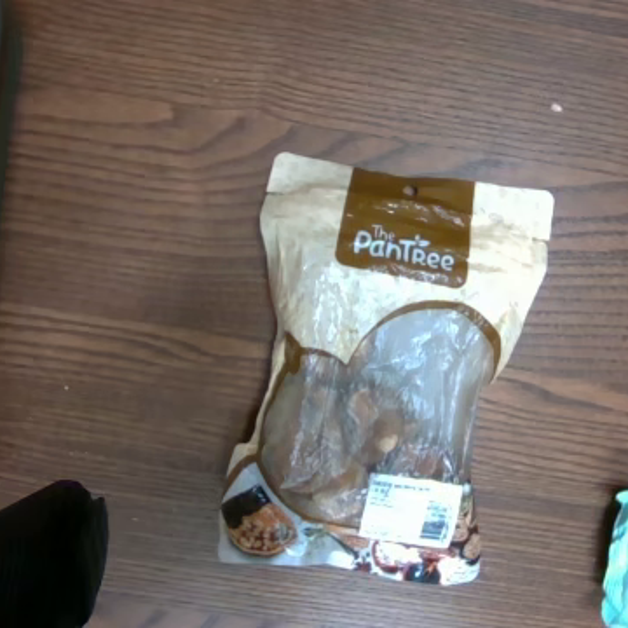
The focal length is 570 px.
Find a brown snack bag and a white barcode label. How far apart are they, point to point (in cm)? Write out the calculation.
Brown snack bag: at (409, 255), depth ≈ 29.7 cm
White barcode label: at (412, 506), depth ≈ 29.5 cm
Offset across the image ≈ 13.1 cm
Depth offset = 29.7 − 29.5 = 0.2 cm
Total distance = √(offset across the image² + depth offset²) = √(13.1² + 0.2²) = 13.1 cm
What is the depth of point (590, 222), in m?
0.335
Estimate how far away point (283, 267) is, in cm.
29.9
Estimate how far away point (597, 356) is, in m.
0.336
